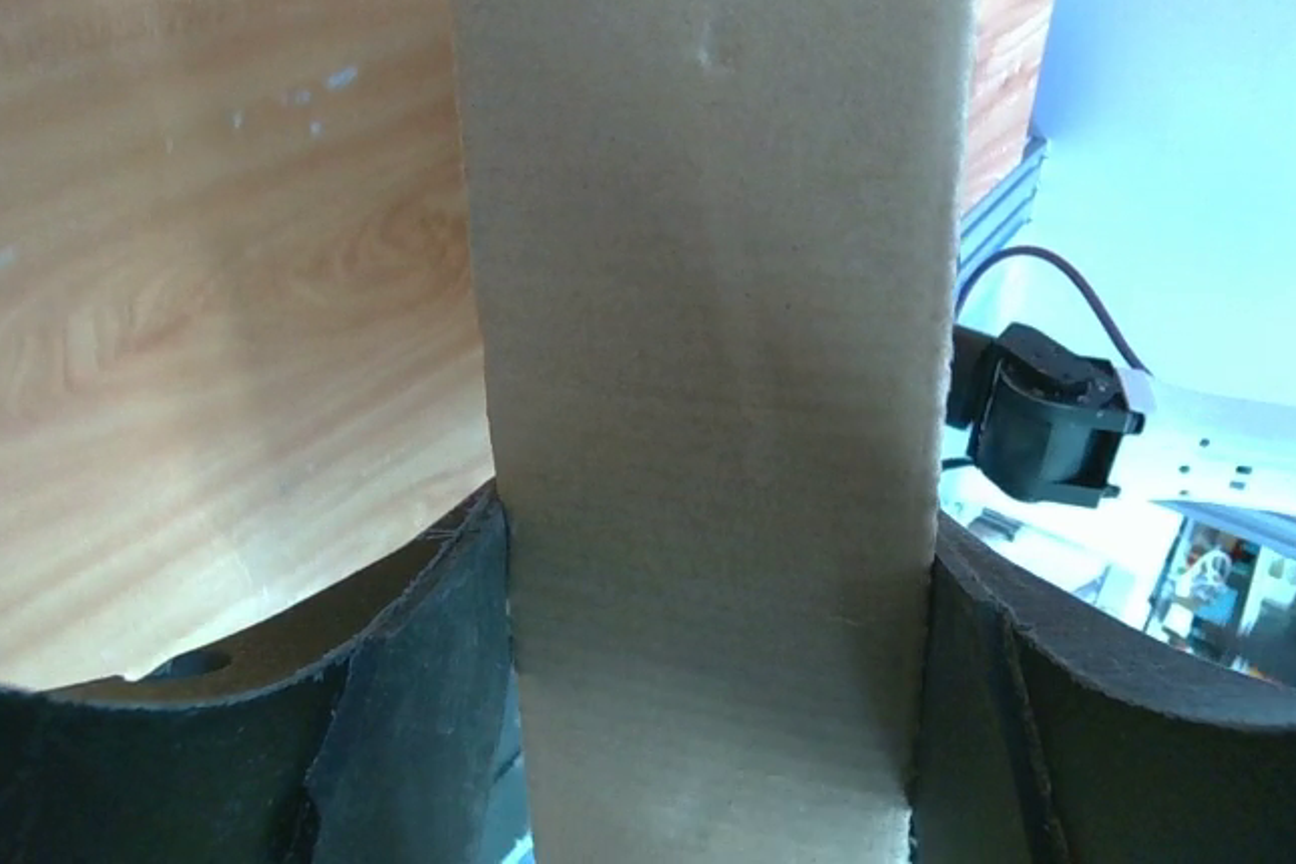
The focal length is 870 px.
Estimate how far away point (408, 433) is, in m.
0.26
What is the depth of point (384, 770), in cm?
8.2
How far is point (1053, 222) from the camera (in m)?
0.78
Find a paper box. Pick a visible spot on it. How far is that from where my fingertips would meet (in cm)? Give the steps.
Where the fingertips would meet: at (702, 492), depth ≈ 14.9 cm
Paper box: at (718, 402), depth ≈ 10.8 cm
Forward = object depth - fingertip depth = 10.8 - 14.9 = -4.1 cm
Right of the fingertips ≈ 0.2 cm
Down from the fingertips ≈ -1.6 cm
Distance = √(forward² + right² + down²) = √((-4.1)² + 0.2² + (-1.6)²) = 4.4 cm
